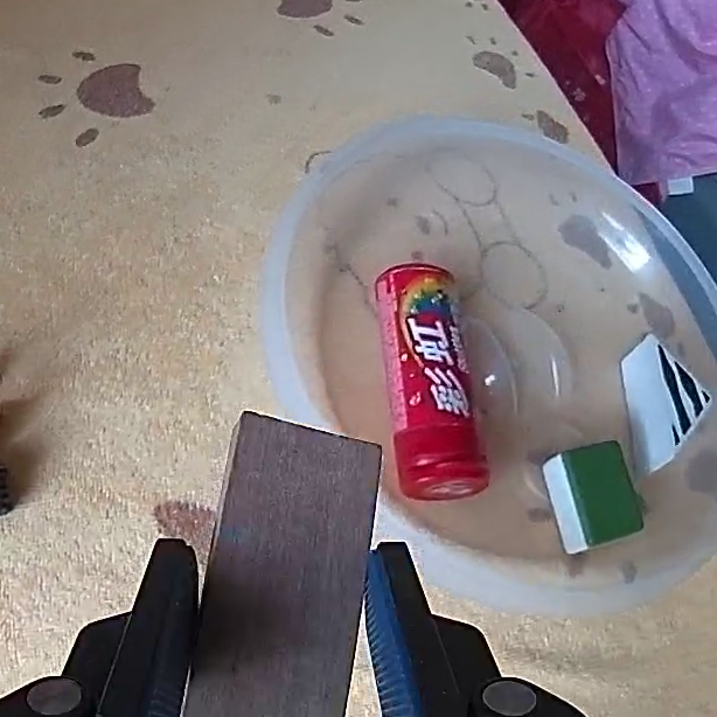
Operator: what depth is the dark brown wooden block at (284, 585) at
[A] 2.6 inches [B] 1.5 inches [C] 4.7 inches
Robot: C
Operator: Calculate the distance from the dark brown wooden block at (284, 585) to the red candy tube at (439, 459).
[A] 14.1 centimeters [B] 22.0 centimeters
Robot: A
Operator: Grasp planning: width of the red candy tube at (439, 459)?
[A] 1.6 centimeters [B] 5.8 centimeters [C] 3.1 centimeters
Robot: C
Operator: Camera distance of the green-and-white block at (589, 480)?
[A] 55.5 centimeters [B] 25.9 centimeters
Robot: B
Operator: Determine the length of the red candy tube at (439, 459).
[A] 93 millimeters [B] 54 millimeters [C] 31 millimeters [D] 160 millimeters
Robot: A
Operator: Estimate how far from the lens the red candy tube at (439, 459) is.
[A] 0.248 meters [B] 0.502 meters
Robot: A
